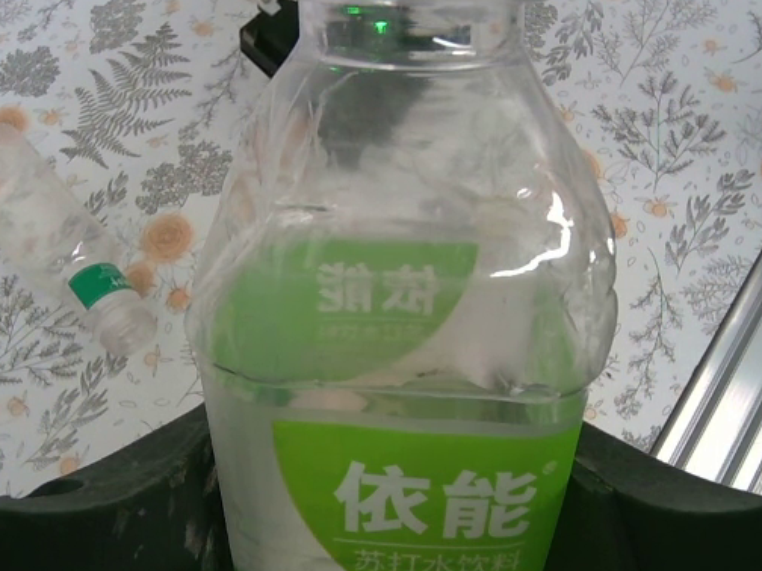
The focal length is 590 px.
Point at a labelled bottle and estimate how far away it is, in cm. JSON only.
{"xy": [61, 248], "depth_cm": 40.6}
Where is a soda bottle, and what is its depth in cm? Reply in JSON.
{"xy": [404, 311], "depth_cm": 7.9}
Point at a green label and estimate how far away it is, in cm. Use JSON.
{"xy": [102, 278], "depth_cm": 40.0}
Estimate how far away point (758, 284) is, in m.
0.43
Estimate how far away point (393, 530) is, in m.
0.08
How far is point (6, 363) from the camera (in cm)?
43.4
